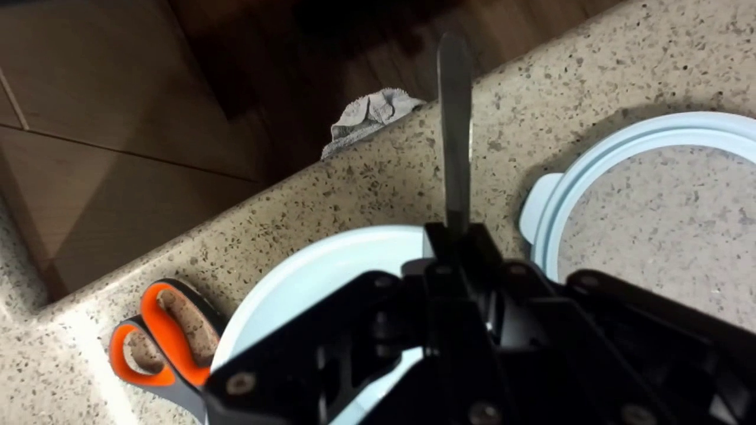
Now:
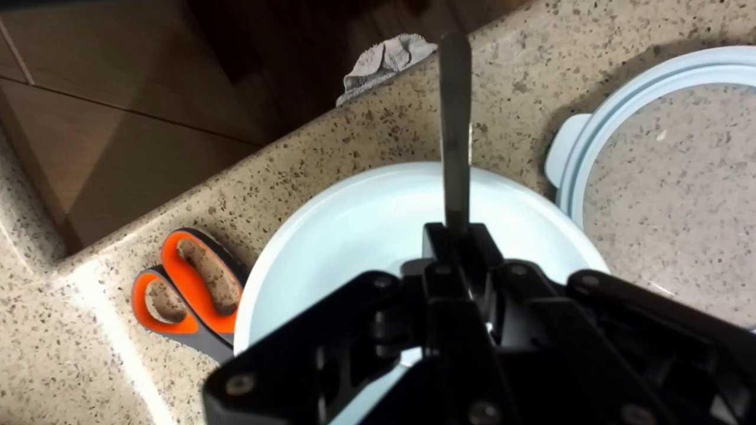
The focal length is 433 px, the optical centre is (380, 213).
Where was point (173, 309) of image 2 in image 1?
[151, 360]
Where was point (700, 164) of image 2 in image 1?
[670, 222]
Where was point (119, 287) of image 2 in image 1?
[98, 336]
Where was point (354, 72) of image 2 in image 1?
[341, 122]
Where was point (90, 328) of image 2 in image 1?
[66, 378]
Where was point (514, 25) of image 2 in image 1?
[488, 87]
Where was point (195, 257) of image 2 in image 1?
[175, 307]
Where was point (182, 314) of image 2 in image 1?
[159, 365]
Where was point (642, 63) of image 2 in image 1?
[611, 125]
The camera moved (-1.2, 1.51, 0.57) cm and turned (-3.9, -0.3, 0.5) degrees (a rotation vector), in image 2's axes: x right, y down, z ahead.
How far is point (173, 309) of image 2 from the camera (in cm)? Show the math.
Match in image 1: (151, 360)
Lens distortion: small
Without the rotation = (151, 360) rotated by (3.9, 0.3, -0.5) degrees = (160, 329)
Disparity in y = 329 - 309 = 20 px
Pixels from centre = 329 - 213 = 116 px
Depth = (focal length * move down - pixels from centre * move ahead) / disparity = (433 * 1.51 - 116 * 0.57) / 20 = (653.83 - 66.12) / 20 = 587.71 / 20 = 29.4 cm
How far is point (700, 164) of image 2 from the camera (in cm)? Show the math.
Match in image 1: (670, 222)
Lens distortion: small
Without the rotation = (670, 222) rotated by (3.9, 0.3, -0.5) degrees = (674, 190)
Disparity in x = 674 - 700 = -26 px
Pixels from centre = 674 - 380 = 294 px
Depth = (focal length * move right - pixels from centre * move ahead) / disparity = (433 * (-1.2) - 294 * 0.57) / (-26) = (-519.6 - 167.58) / (-26) = -687.18 / (-26) = 26.4 cm
